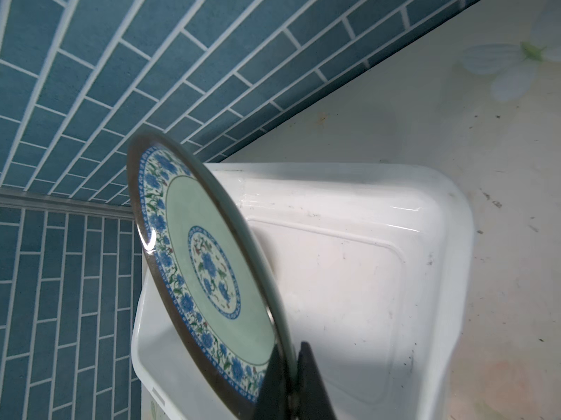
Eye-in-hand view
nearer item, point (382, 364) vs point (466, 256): Point (466, 256)
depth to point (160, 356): 36.7cm
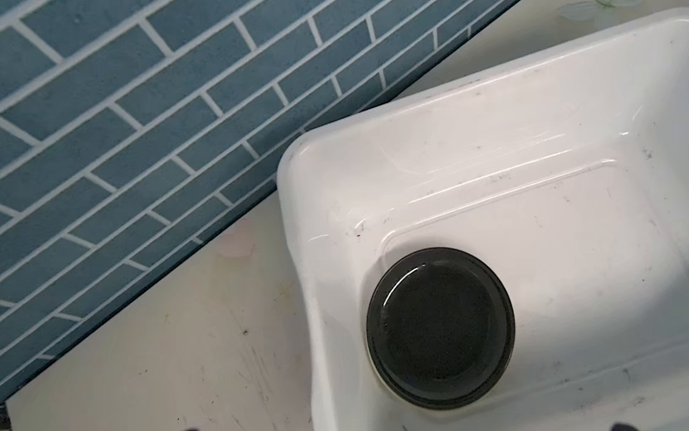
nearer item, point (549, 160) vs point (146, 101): Point (146, 101)
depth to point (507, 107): 38.9cm
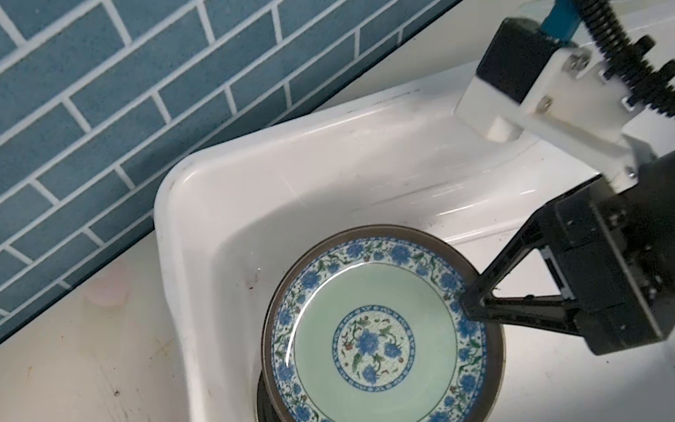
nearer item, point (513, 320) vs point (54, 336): Point (513, 320)
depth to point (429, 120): 36.7cm
